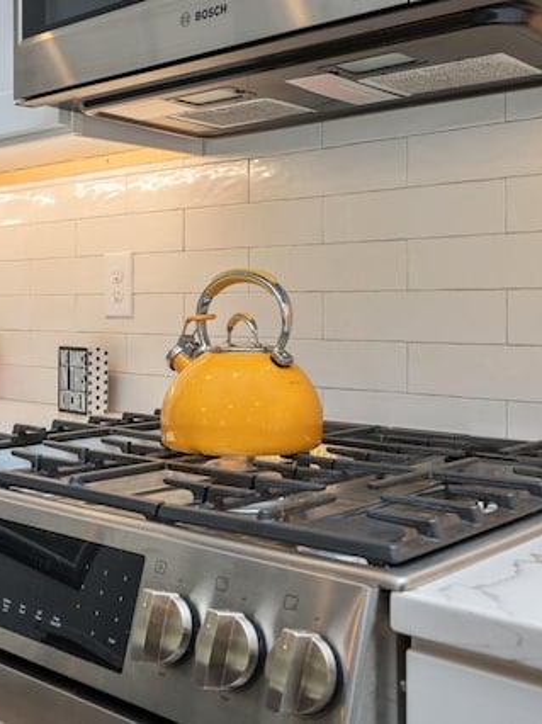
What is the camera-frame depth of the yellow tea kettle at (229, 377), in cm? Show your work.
Edge pixels: (241, 269), (241, 458)
True size across the view ≈ 22.6 cm
Apparent size = 458 - 269 = 189 px
Focal length ≈ 960 px
Distance from the camera = focal length * true size / apparent size = 960 * 22.6 / 189 = 114.8 cm
